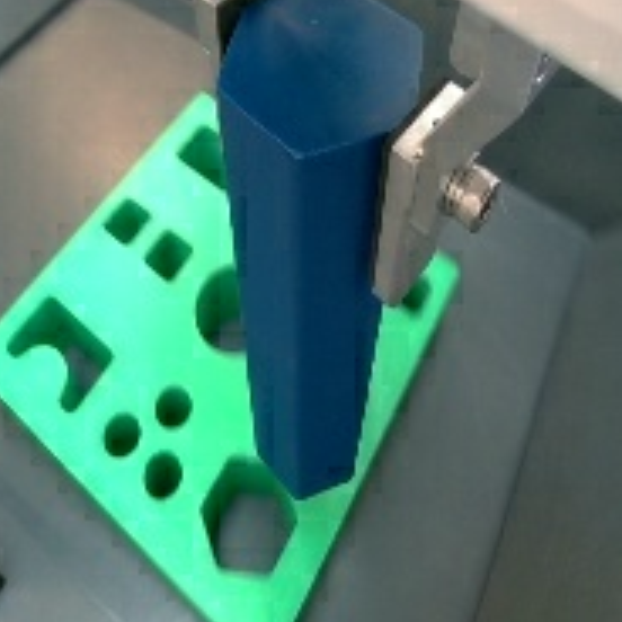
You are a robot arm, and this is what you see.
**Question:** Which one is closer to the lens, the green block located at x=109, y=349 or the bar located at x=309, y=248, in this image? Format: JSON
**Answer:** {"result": "bar"}

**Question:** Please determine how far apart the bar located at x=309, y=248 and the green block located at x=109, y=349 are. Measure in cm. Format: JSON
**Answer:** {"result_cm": 23.2}

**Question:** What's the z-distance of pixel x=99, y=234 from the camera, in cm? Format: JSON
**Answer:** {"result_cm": 35.7}

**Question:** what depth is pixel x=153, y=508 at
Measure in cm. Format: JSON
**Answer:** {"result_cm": 28.4}

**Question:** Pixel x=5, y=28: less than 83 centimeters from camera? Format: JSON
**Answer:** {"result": true}

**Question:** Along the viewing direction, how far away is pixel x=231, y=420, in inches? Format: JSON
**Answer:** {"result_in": 12.1}

